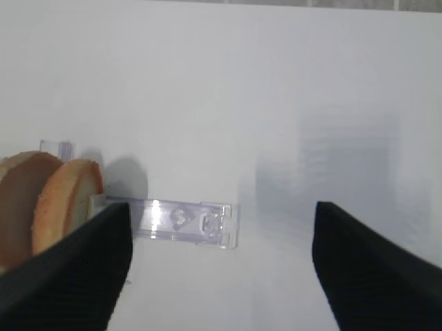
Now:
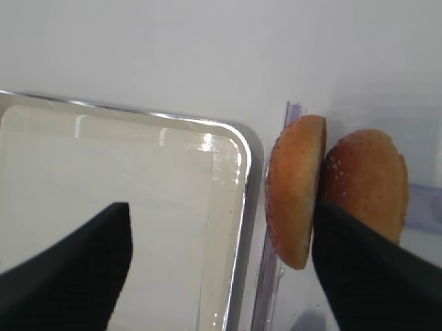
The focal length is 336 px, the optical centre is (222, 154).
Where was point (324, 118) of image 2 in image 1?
[37, 154]
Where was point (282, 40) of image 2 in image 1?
[52, 92]
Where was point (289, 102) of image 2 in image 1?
[60, 141]
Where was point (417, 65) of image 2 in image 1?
[152, 108]
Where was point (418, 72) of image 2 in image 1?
[153, 113]
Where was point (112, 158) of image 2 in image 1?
out of view
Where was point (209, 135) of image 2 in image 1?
out of view
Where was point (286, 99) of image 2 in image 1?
[58, 139]
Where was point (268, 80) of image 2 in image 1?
[43, 124]
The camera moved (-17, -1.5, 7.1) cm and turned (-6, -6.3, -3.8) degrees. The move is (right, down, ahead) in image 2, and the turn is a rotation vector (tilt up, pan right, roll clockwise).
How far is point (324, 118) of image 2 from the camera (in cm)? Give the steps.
Match in image 1: (37, 154)
Lens distortion: small
Corrected for the turn = (37, 154) rotated by (6, 6.3, 3.8) degrees = (83, 109)
Shift in x = 83 − 324 = -241 px
Pixels from centre = 83 − 222 = -139 px
Depth = (focal length × move right − pixels from centre × move ahead) / shift = (336 × (-17) − (-139) × 7.1) / (-241) = (-5712 − (-986.9)) / (-241) = -4725.1 / (-241) = 19.6 cm
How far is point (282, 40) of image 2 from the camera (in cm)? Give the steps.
Match in image 1: (52, 92)
Lens distortion: small
Corrected for the turn = (52, 92) rotated by (6, 6.3, 3.8) degrees = (98, 49)
Shift in x = 98 − 282 = -184 px
Pixels from centre = 98 − 222 = -124 px
Depth = (focal length × move right − pixels from centre × move ahead) / shift = (336 × (-17) − (-124) × 7.1) / (-184) = (-5712 − (-880.4)) / (-184) = -4831.6 / (-184) = 26.3 cm
